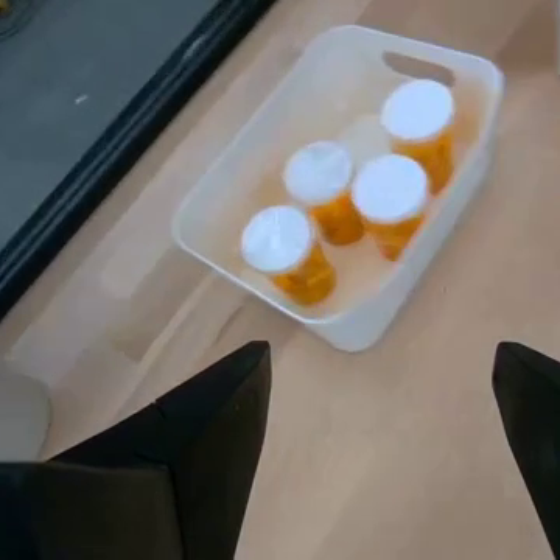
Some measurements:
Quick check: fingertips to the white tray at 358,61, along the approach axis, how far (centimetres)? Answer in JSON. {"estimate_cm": 30.9}
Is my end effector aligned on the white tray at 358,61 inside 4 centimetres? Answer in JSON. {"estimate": false}
